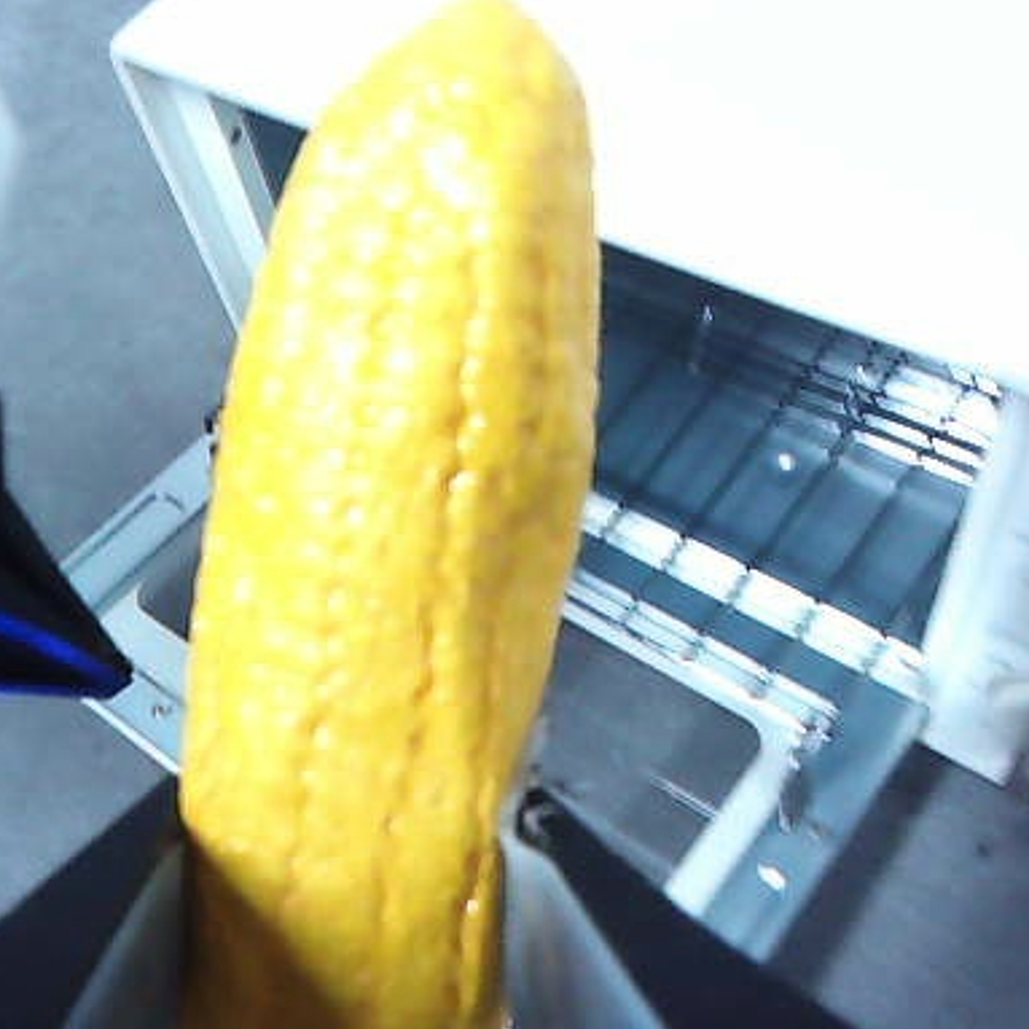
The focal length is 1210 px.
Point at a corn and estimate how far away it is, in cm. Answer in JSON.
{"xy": [396, 603], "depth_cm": 9.7}
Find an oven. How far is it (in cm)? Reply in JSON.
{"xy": [758, 98], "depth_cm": 31.6}
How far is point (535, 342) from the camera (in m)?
0.10
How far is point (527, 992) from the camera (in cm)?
8.6
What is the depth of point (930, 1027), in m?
0.38
